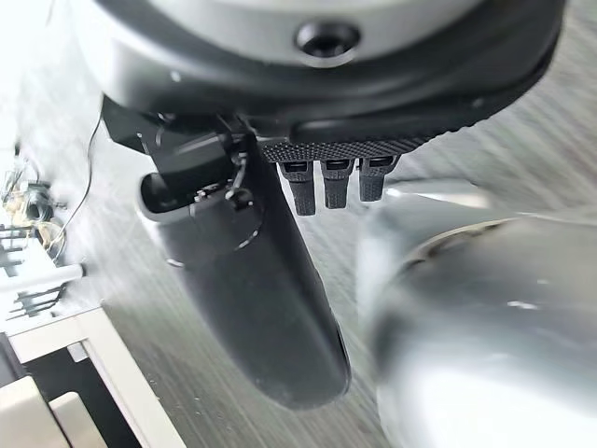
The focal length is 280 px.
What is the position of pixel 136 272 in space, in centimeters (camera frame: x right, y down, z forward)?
(-58.5, 13.9, 101.3)

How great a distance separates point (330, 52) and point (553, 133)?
61.6cm

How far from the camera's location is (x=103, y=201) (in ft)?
3.45

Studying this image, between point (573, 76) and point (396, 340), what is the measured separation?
0.58 meters

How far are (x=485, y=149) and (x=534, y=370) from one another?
19.87 inches

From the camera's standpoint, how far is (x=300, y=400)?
0.10 m

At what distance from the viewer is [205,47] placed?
0.160ft

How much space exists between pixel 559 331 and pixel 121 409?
1.17 metres

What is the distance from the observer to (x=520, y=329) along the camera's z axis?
0.15 metres

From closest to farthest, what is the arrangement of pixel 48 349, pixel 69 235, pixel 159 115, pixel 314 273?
pixel 159 115
pixel 314 273
pixel 48 349
pixel 69 235

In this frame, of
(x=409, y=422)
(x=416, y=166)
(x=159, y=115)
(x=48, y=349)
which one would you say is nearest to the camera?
(x=159, y=115)

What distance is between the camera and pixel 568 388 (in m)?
0.11

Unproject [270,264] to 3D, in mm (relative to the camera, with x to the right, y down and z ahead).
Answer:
(-8, 9, 78)

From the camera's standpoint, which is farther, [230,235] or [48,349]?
[48,349]

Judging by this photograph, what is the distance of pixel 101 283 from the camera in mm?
1129

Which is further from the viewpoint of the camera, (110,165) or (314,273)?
(110,165)

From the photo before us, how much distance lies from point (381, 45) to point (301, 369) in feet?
0.31

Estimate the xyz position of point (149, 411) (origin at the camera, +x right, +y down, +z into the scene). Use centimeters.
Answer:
(-51.0, 60.7, 95.8)

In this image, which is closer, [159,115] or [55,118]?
[159,115]

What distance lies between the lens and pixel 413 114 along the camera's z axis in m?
0.06

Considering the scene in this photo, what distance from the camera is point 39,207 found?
122.3 centimetres

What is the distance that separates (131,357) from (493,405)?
124.0cm

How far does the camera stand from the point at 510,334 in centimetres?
14.9
